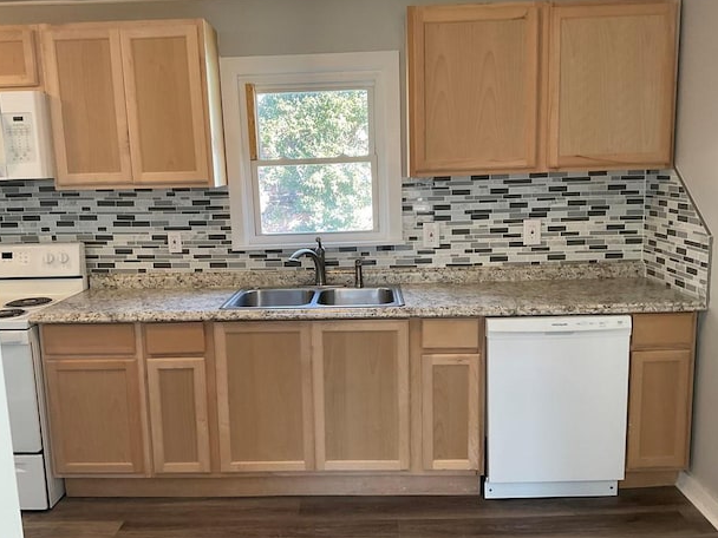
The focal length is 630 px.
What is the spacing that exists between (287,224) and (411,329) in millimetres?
919

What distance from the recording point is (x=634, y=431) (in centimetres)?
263

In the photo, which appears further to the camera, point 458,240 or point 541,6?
point 458,240

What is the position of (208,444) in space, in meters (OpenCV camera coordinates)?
(-0.65, 0.75, 2.68)

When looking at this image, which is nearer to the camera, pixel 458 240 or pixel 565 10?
pixel 565 10

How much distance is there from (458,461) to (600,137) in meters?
1.52

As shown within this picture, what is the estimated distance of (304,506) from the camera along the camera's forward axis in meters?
2.69

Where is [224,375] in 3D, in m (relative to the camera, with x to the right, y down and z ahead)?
(-0.56, 0.45, 2.63)

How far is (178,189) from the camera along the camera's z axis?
10.0 ft

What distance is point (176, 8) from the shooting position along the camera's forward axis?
292 centimetres

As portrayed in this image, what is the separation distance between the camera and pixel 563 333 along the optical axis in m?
2.53

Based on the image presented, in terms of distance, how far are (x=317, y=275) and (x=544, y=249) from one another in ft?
3.70

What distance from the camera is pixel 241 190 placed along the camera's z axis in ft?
10.0

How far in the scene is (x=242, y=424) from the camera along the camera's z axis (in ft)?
8.75

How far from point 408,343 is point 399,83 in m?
1.24

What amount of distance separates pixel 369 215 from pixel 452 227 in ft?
1.37

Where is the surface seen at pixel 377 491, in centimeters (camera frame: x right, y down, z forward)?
(8, 98, 276)

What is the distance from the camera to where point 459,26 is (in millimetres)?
2656

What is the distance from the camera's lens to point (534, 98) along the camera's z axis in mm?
2686

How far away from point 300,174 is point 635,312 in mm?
1640
